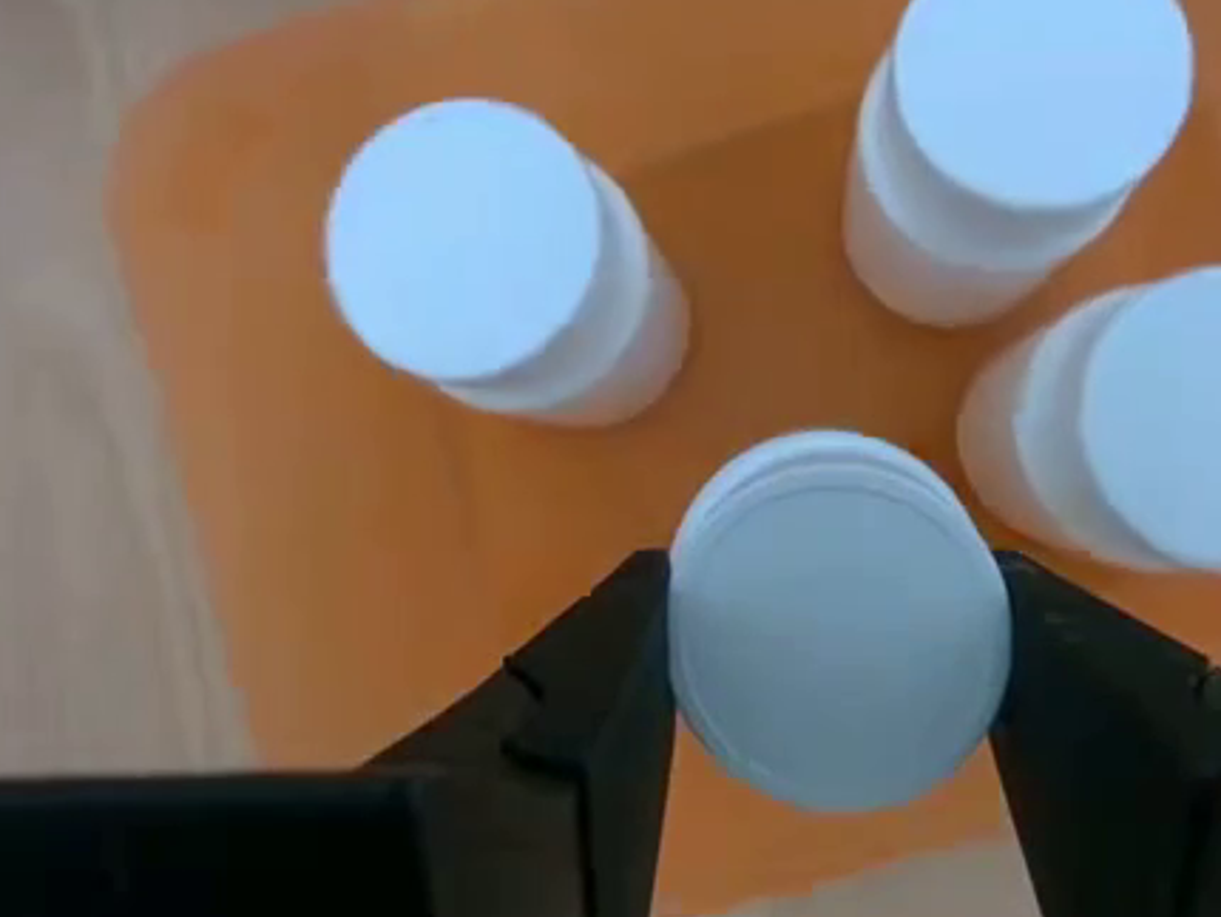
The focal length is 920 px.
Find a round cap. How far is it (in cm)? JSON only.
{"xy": [722, 660], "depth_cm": 8.7}
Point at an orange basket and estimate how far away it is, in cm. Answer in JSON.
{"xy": [245, 171], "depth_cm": 20.0}
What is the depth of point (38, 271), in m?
0.20
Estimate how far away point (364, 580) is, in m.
0.19
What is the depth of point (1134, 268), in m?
0.19
